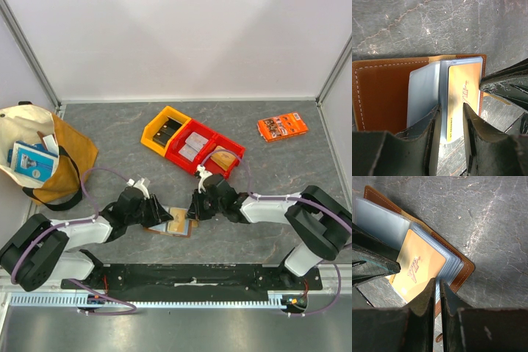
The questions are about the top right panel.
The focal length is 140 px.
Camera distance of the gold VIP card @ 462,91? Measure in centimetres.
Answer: 15.6 cm
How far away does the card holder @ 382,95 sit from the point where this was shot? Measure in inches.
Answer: 4.5 in
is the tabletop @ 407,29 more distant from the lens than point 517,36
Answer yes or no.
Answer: no
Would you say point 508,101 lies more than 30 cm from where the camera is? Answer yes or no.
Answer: no
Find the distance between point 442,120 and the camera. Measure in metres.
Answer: 0.151 m
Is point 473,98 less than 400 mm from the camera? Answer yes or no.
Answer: yes
